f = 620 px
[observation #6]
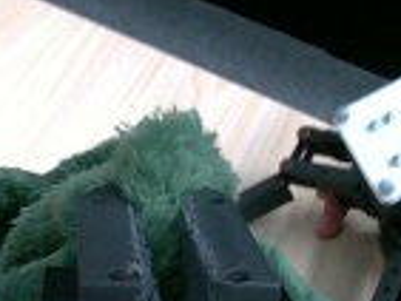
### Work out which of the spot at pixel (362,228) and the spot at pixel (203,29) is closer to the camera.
I'd say the spot at pixel (362,228).

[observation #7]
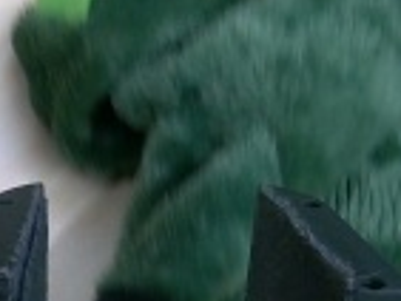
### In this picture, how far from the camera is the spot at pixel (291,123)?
That's 161 mm.

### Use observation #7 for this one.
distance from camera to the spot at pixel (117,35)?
183 mm, roughly.

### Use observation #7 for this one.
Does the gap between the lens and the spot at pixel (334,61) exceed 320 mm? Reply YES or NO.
NO

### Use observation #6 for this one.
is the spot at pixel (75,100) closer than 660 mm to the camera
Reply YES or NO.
YES

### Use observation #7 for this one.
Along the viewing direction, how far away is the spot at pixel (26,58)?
About 203 mm from the camera.

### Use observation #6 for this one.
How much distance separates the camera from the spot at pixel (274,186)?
I'd estimate 375 mm.

